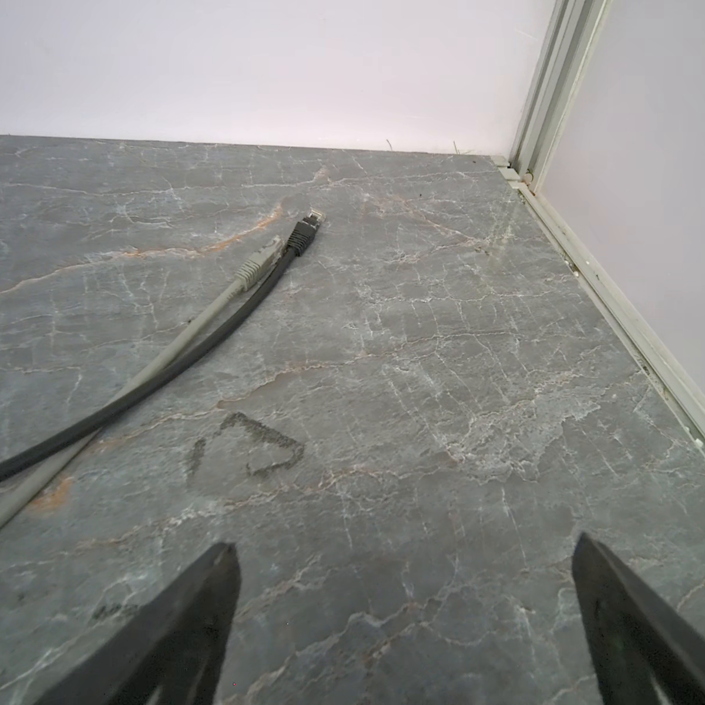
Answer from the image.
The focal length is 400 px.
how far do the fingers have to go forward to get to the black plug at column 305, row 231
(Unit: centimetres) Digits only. 21.8
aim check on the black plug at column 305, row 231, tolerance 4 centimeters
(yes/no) No.
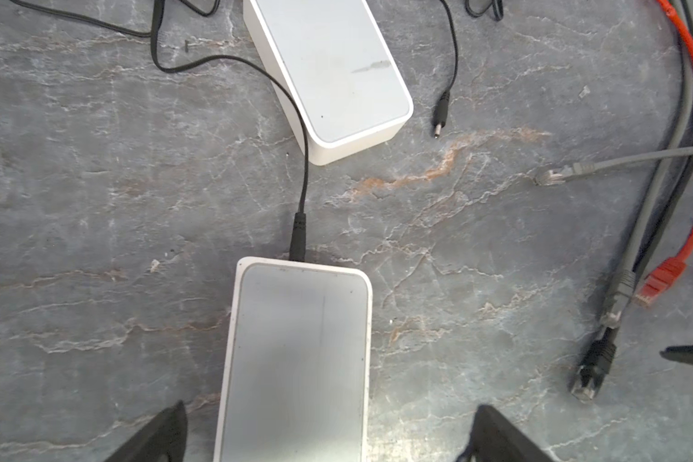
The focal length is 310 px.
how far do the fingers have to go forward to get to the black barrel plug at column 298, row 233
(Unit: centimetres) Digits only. 9.0
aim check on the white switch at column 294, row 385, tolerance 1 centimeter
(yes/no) No.
